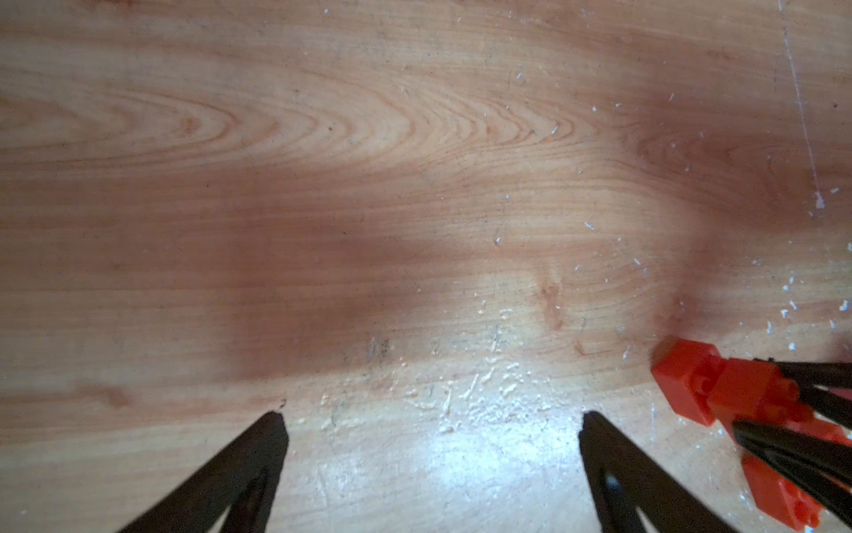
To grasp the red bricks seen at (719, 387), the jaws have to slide right.
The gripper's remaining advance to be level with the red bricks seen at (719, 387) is 5.1 cm.
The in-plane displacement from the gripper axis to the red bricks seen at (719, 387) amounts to 15.6 cm to the right and 4.2 cm down.
